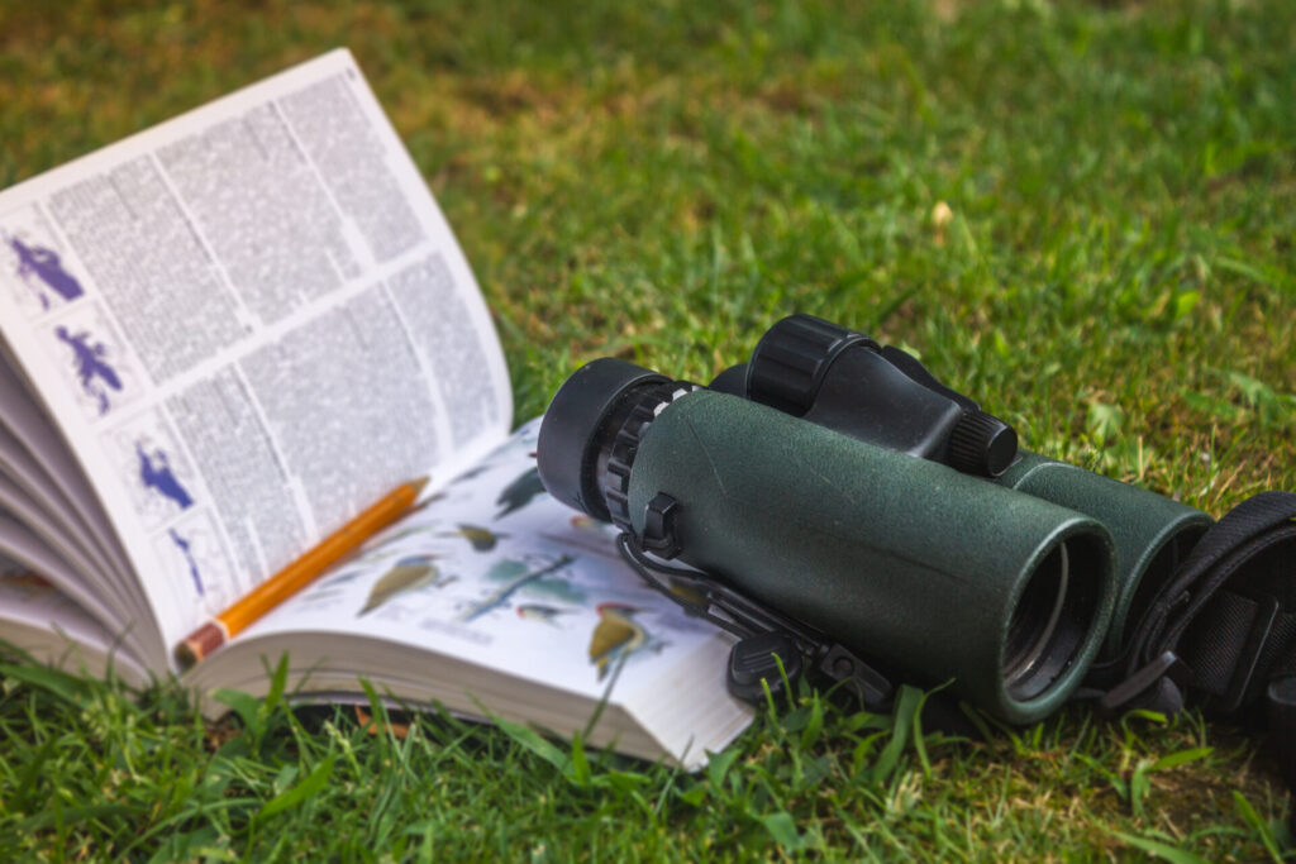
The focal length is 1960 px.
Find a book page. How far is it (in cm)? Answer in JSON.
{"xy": [499, 588], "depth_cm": 46.9}
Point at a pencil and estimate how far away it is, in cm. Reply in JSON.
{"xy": [298, 576], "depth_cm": 49.5}
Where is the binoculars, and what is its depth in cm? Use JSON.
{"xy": [863, 523], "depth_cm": 41.1}
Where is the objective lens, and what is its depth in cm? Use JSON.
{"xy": [1051, 617], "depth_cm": 42.4}
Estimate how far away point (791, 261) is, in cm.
64.0
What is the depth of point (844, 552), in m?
0.413
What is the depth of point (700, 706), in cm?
44.0
